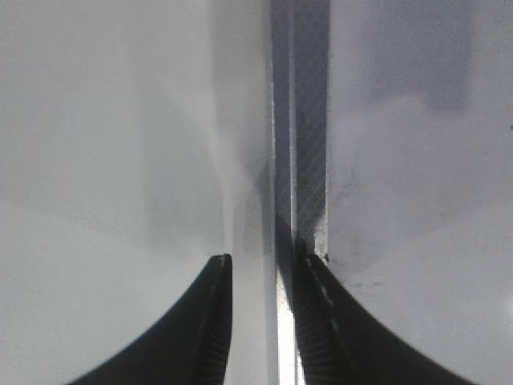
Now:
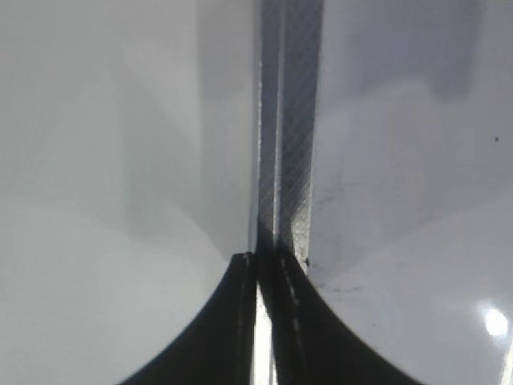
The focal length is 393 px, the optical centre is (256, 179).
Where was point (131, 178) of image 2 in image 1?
[153, 181]
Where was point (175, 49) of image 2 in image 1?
[190, 55]
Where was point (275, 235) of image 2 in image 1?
[293, 231]
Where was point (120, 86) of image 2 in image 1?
[140, 93]
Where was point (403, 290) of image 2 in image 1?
[427, 285]
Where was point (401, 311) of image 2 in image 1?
[426, 307]
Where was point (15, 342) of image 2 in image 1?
[49, 344]
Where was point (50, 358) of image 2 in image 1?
[82, 359]
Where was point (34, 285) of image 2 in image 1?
[66, 288]
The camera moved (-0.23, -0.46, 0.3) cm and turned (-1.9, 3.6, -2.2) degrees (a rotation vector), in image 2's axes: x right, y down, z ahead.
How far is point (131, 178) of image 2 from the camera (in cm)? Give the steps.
Same point in image 1: (153, 181)
Lens distortion: small
With the camera's turn undone = (153, 181) rotated by (1.9, -3.6, 2.2) degrees = (126, 163)
Shift in y = 163 - 178 = -15 px
Pixels from centre = 163 - 179 = -16 px
Depth = (focal length * move down - pixels from centre * move ahead) / shift = (393 * (-0.46) - (-16) * 0.3) / (-15) = (-180.78 - (-4.8)) / (-15) = -175.98 / (-15) = 11.7 cm
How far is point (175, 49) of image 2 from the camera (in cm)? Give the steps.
Same point in image 1: (190, 55)
Lens distortion: small
With the camera's turn undone = (190, 55) rotated by (1.9, -3.6, 2.2) degrees = (169, 36)
Shift in y = 36 - 49 = -13 px
Pixels from centre = 36 - 179 = -143 px
Depth = (focal length * move down - pixels from centre * move ahead) / shift = (393 * (-0.46) - (-143) * 0.3) / (-13) = (-180.78 - (-42.9)) / (-13) = -137.88 / (-13) = 10.6 cm
